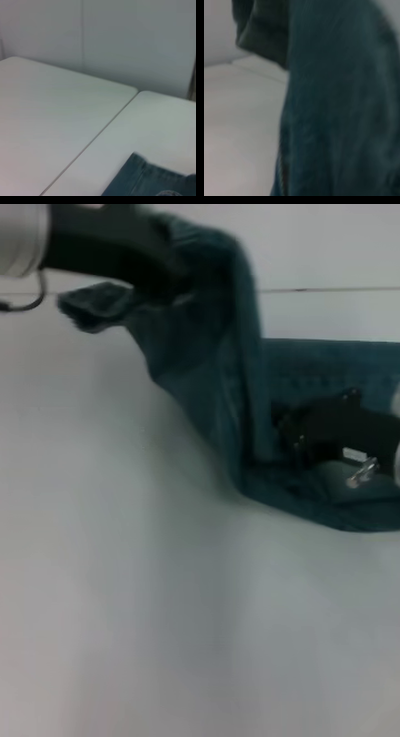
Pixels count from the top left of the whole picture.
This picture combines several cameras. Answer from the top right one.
<question>how far is point 383,4 from point 240,123 in real life
Answer in centimeters.</question>
<answer>83cm</answer>
<question>So which is further, point 265,169 or point 240,123?</question>
<answer>Point 240,123</answer>
<question>From the camera, how far is point 383,4? Answer in centimeters.</question>
<answer>106cm</answer>
<question>How far is point 245,132 from me, looking through this camera? Answer in centimeters.</question>
<answer>42cm</answer>
